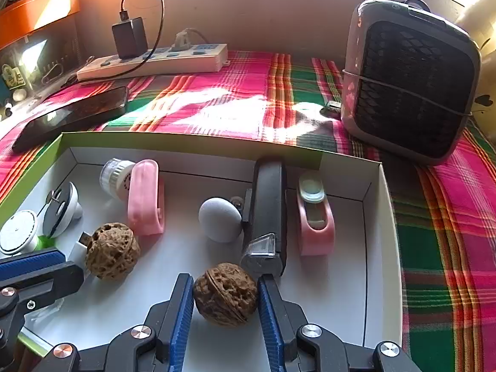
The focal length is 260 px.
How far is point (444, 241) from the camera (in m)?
0.140
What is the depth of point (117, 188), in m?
0.159
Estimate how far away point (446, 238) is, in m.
0.141
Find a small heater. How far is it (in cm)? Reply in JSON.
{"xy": [411, 74], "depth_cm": 13.9}
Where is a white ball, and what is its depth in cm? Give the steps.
Pixel: (218, 217)
Endpoints: (220, 197), (220, 242)
Apparent size = 242 - 197 = 45 px
Physical size: about 2.5 cm
Depth = focal length * physical size / apparent size = 260 * 2.5 / 45 = 14.4 cm
